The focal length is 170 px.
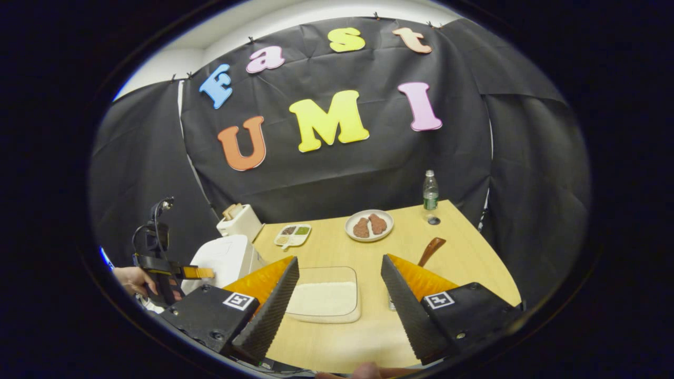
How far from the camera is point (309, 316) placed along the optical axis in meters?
0.253

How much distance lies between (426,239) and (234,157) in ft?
3.384

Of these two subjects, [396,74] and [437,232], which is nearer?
[437,232]

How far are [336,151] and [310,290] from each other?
68.2 centimetres

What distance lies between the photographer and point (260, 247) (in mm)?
686

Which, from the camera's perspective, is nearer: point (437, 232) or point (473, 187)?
point (437, 232)

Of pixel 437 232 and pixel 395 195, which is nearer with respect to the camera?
pixel 437 232

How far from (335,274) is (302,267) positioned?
14.8 cm

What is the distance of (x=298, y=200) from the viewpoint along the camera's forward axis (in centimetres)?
89.8

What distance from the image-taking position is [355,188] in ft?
2.791

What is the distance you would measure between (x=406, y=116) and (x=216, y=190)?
1.192 metres

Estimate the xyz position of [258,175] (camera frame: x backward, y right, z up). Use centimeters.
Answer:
(-86.5, -44.1, 11.1)

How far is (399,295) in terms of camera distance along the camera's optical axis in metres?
0.089

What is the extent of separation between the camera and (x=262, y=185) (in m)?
0.884

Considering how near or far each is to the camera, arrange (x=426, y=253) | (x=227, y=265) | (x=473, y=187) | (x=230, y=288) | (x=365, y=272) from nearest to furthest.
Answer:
1. (x=230, y=288)
2. (x=426, y=253)
3. (x=227, y=265)
4. (x=365, y=272)
5. (x=473, y=187)

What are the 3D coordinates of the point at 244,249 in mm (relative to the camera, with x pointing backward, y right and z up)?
(-422, -280, -191)

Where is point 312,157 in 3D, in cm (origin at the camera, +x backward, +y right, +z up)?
(-82.5, -12.9, 20.5)

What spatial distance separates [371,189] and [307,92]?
2.186 feet

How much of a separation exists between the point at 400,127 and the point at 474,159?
510 mm

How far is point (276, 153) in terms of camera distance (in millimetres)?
828

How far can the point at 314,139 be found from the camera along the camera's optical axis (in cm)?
80.2

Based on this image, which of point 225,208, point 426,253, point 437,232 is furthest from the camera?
point 225,208

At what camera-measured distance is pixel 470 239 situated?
1.417ft
